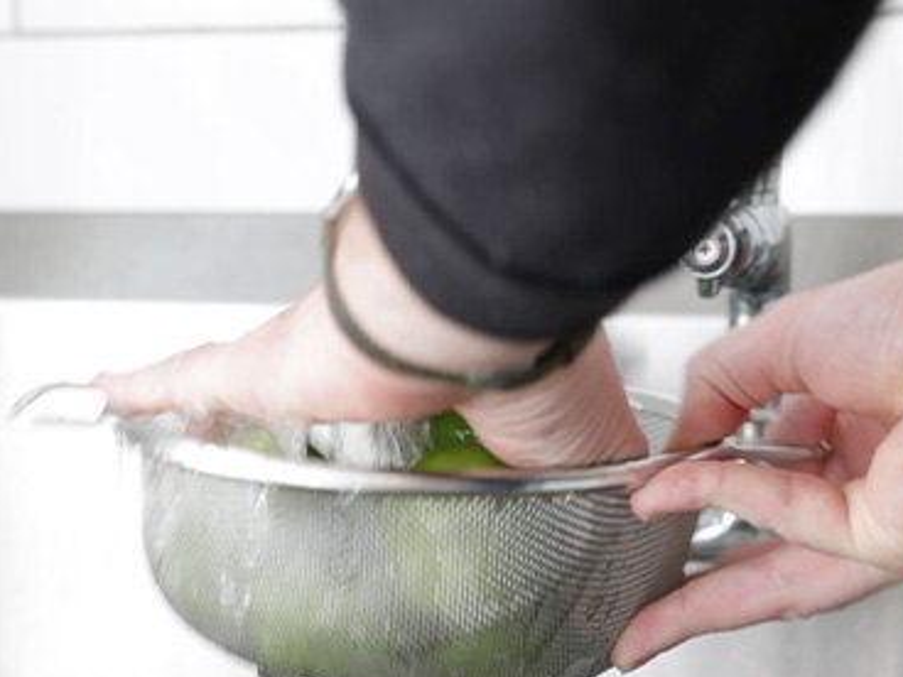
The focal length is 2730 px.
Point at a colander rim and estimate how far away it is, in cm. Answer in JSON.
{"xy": [393, 481], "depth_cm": 91.8}
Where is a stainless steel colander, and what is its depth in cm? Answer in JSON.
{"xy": [403, 562], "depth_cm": 95.9}
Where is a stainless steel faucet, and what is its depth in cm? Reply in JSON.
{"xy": [761, 283], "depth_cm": 118.7}
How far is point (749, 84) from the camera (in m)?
0.754
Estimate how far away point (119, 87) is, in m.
1.471
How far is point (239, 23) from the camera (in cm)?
144.2
